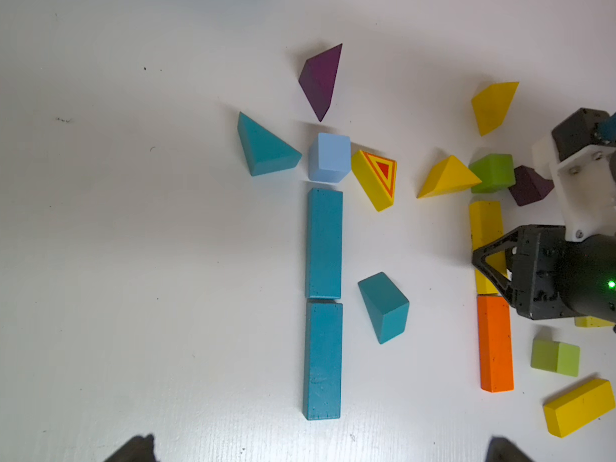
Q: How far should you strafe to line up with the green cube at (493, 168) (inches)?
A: 6.8 right
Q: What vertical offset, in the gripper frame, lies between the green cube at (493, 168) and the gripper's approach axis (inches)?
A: 0.7 up
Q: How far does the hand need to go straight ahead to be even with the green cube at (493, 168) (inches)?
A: 10.9
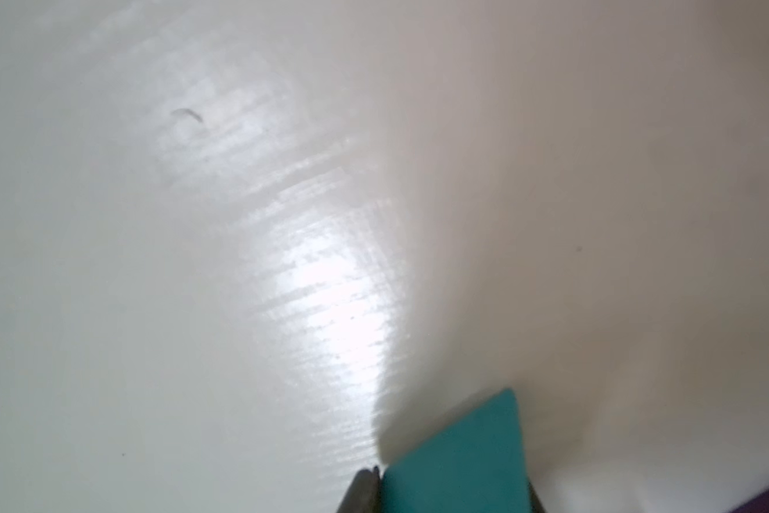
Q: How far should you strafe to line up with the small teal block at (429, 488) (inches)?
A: 0.1 left
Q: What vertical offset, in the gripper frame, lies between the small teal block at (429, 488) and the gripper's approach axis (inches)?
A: 0.4 up
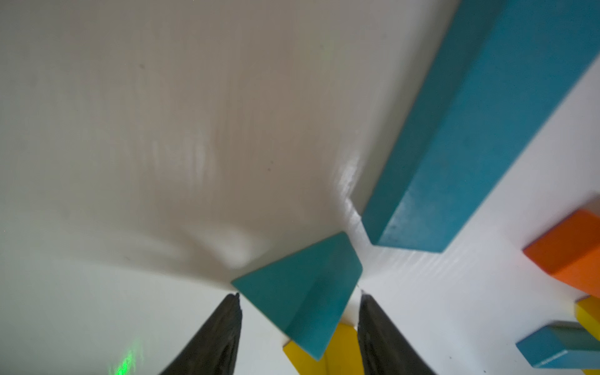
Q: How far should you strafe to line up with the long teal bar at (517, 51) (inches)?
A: 1.9 right
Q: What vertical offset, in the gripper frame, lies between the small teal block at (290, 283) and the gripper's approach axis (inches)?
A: 0.7 up
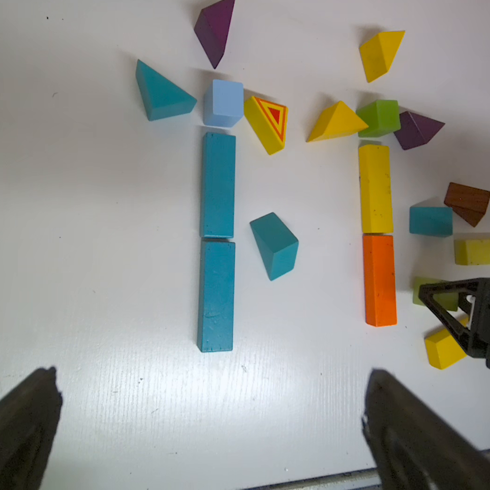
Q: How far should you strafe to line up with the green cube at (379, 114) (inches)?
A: 6.9 right
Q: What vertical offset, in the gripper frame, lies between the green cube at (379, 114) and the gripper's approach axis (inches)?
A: 0.9 up
